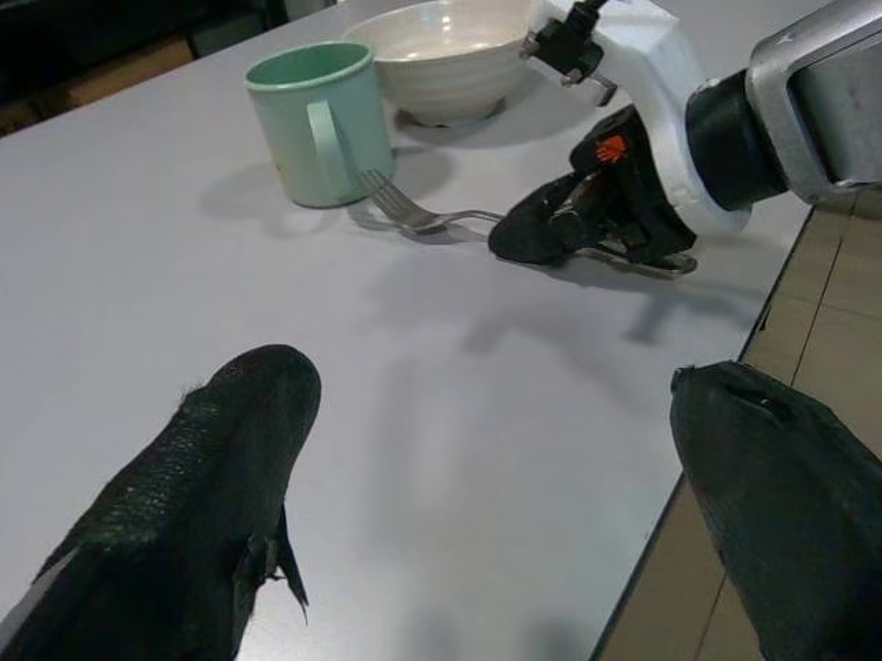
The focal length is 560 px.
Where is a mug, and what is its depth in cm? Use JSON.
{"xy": [320, 123], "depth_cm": 31.1}
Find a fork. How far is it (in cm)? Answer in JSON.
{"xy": [414, 218], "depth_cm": 33.6}
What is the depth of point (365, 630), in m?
0.175
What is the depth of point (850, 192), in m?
0.167
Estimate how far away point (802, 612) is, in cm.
6.7
